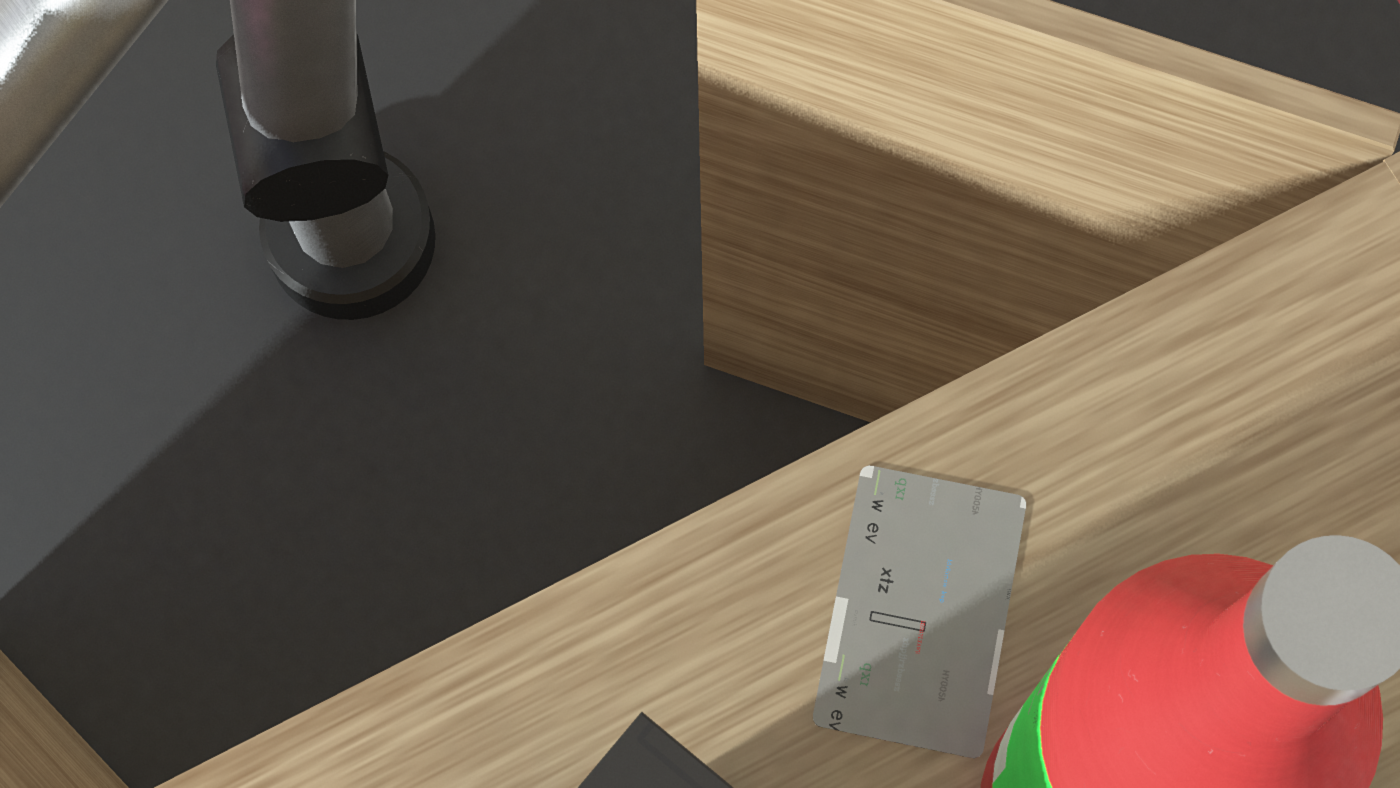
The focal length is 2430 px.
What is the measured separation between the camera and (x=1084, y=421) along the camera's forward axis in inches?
30.92

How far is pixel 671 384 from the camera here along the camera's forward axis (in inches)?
52.18

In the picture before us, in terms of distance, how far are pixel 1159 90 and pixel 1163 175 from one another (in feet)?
0.22

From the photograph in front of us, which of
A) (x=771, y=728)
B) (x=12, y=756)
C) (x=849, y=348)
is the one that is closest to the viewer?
(x=771, y=728)

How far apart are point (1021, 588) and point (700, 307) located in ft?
1.93

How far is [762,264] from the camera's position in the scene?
3.740 ft

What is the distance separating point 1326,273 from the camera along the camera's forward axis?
79.9 cm

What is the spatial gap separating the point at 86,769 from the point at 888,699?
0.54 meters

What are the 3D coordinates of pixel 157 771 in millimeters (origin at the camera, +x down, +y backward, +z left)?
(197, -1267, 283)

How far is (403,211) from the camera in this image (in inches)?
51.91

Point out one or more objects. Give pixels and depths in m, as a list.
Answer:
- bottle (1219, 678): 0.503 m

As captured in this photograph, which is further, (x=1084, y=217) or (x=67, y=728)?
(x=67, y=728)

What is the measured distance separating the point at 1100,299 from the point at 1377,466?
262 millimetres

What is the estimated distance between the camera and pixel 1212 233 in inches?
36.47

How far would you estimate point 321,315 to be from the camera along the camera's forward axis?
1334mm

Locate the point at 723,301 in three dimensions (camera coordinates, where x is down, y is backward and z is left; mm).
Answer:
(-46, -1212, -12)

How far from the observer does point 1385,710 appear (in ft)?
2.48

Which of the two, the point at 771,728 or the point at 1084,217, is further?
the point at 1084,217
